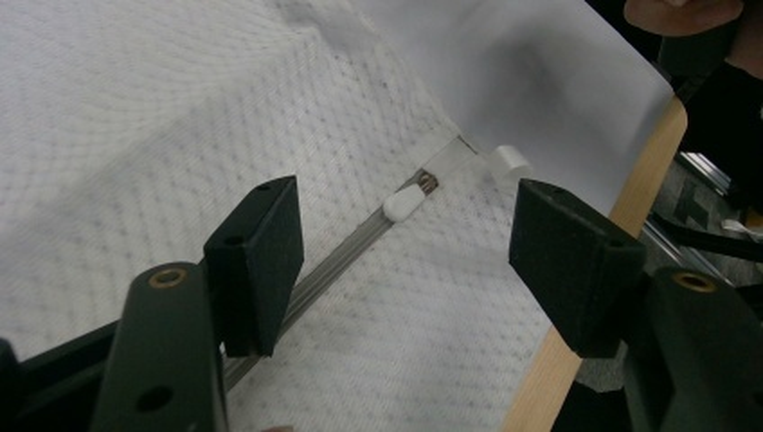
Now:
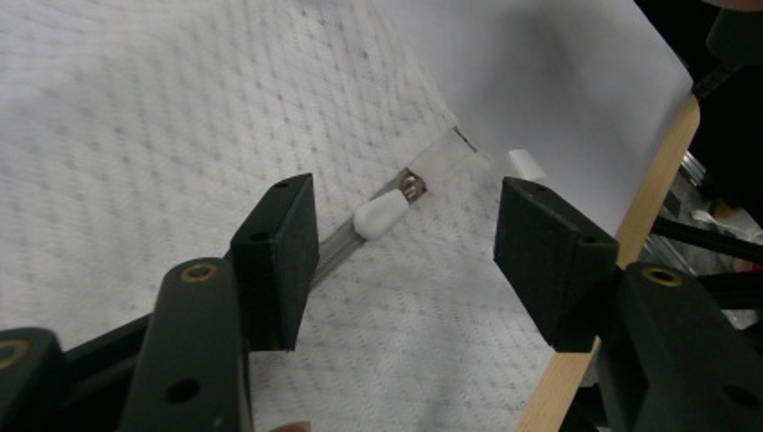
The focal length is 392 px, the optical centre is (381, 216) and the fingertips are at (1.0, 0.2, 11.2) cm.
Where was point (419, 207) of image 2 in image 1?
[434, 198]
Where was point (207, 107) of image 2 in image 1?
[272, 129]
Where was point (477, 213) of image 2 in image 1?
[480, 200]
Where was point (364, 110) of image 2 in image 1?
[386, 126]
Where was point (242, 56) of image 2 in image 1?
[295, 91]
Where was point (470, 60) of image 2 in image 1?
[468, 83]
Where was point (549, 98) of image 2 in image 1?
[538, 110]
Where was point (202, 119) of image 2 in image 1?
[269, 138]
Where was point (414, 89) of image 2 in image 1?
[424, 108]
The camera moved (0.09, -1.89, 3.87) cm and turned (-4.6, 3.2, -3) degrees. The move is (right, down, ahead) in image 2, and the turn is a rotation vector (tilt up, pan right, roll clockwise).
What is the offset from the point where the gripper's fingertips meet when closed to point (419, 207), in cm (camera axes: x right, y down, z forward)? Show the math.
Match in image 1: (434, 198)
Lens distortion: small
Without the rotation = (434, 198) rotated by (4.6, -3.2, 3) degrees = (414, 169)
Disparity in y = 169 - 207 = -38 px
Pixels from centre = 169 - 216 = -47 px
Depth = (focal length * move down - pixels from centre * move ahead) / disparity = (392 * (-1.89) - (-47) * 3.87) / (-38) = (-740.88 - (-181.89)) / (-38) = -558.99 / (-38) = 14.7 cm
Right of the camera = (x - centre x) * depth / focal length = (419 - 381) * 14.7 / 392 = 1.4 cm
Down from the camera = (y - centre y) * depth / focal length = (207 - 216) * 14.7 / 392 = -0.3 cm
From the fingertips = (right, down, depth) - fingertips = (1.4, -0.3, 14.7) - (1.0, 0.2, 11.2) = (0.4, -0.5, 3.5) cm
Between the fingers? no
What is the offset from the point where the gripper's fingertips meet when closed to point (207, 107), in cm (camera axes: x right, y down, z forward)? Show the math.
Match in image 1: (272, 129)
Lens distortion: small
Without the rotation = (272, 129) rotated by (4.6, -3.2, 3) degrees = (251, 87)
Disparity in x = 251 - 207 = 44 px
Pixels from centre = 251 - 381 = -130 px
Depth = (focal length * move right - pixels from centre * move ahead) / disparity = (392 * 0.09 - (-130) * 3.87) / 44 = (35.28 - (-503.1)) / 44 = 538.38 / 44 = 12.2 cm
Right of the camera = (x - centre x) * depth / focal length = (207 - 381) * 12.2 / 392 = -5.4 cm
Down from the camera = (y - centre y) * depth / focal length = (107 - 216) * 12.2 / 392 = -3.4 cm
From the fingertips = (right, down, depth) - fingertips = (-5.4, -3.4, 12.2) - (1.0, 0.2, 11.2) = (-6.4, -3.6, 1.0) cm
Between the fingers? no
